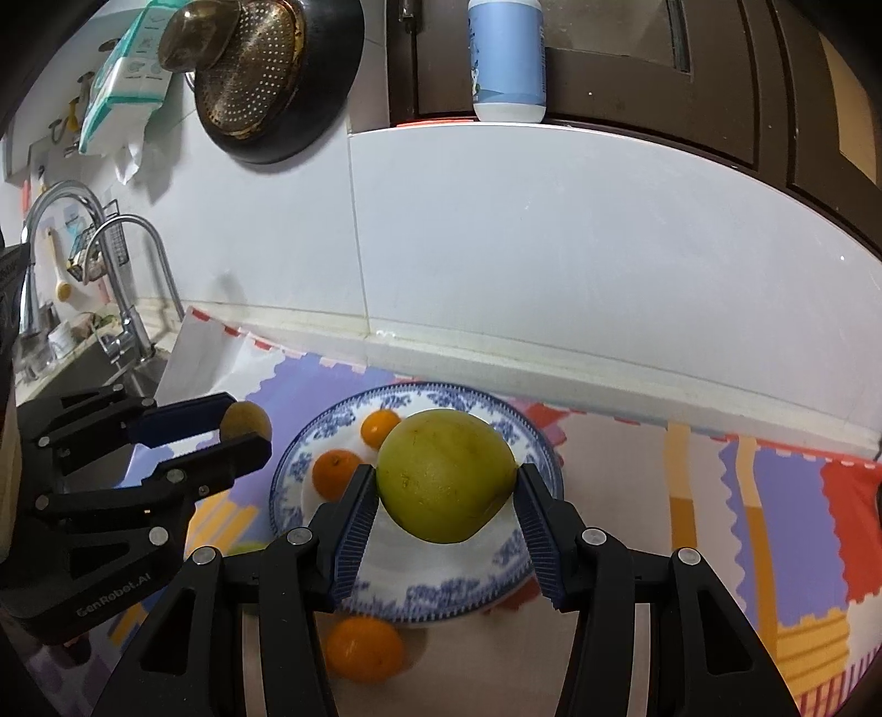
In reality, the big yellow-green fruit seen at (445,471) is 45 mm wide.
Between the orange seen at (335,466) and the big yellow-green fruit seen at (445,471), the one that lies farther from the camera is the orange.
